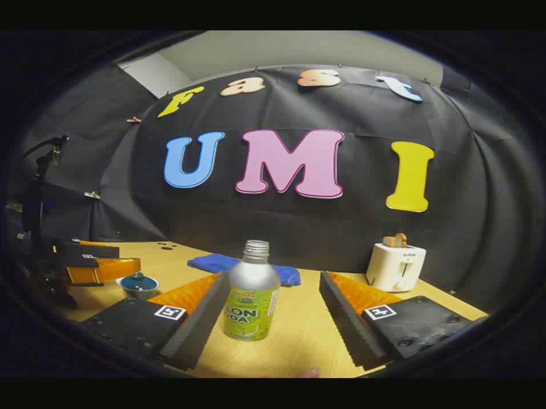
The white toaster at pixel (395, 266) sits 33.0 centimetres from the camera.
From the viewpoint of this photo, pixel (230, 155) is 60.5 centimetres away.
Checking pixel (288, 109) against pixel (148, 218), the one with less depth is pixel (288, 109).
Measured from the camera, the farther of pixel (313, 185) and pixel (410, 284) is pixel (313, 185).
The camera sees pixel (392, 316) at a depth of 5.8 centimetres.
